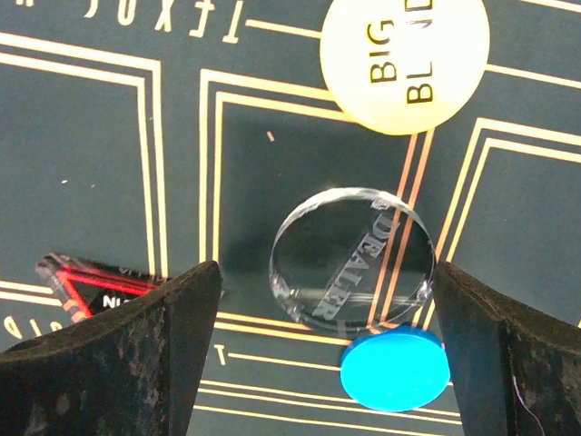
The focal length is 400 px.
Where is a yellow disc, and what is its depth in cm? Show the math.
Pixel: (405, 47)
Endpoints: (321, 67), (485, 67)
Size in the image = 485 − 321 = 164 px
Real size ≈ 5.0 cm
Depth = focal length × real size / size in the image = 400 × 5.0 / 164 = 12.2 cm
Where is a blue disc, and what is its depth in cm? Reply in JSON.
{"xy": [394, 371], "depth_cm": 17.9}
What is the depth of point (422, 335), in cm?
17.1
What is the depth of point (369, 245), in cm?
15.3
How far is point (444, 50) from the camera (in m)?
0.118
